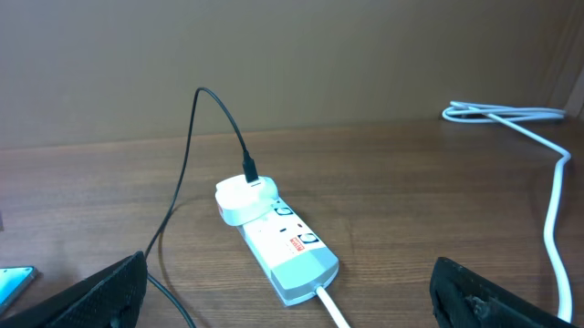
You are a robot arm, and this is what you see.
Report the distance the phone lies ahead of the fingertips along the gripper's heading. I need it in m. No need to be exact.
0.16
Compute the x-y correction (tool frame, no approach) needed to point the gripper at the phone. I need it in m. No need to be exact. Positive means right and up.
[-0.29, -0.17]
